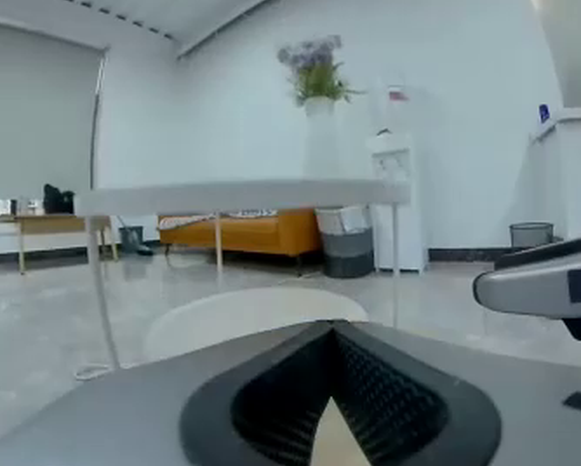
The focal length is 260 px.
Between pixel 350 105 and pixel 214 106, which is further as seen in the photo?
pixel 214 106

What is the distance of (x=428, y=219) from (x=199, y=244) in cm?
179.5

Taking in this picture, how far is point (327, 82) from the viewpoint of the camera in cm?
53.2

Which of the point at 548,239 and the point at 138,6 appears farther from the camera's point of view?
the point at 138,6

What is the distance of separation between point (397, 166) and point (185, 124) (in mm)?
2949

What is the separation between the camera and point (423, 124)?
1589 mm

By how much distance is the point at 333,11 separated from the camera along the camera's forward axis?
1846 millimetres

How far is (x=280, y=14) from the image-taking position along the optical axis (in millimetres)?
2189

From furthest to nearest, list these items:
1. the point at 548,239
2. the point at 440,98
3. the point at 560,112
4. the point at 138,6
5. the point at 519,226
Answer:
the point at 138,6
the point at 440,98
the point at 519,226
the point at 548,239
the point at 560,112

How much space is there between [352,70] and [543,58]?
1.436 metres

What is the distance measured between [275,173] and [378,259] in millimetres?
1302

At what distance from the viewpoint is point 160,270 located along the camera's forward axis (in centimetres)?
206.3

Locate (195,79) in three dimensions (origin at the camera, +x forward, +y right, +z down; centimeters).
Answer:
(309.6, -132.3, -200.7)

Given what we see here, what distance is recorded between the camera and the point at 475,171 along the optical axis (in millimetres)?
1432

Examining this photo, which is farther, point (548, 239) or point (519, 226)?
point (519, 226)

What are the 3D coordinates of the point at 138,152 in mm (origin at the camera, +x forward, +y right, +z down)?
(3114, -1991, -984)

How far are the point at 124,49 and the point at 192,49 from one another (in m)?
0.932

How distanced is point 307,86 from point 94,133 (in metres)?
3.390

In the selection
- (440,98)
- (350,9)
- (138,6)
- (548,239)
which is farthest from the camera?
(138,6)

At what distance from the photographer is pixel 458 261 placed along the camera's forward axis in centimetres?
158.0

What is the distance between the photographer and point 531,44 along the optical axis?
1.023 meters

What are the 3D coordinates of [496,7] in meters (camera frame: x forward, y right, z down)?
(1.086, 1.417, -1.545)

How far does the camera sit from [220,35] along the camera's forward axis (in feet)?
9.063
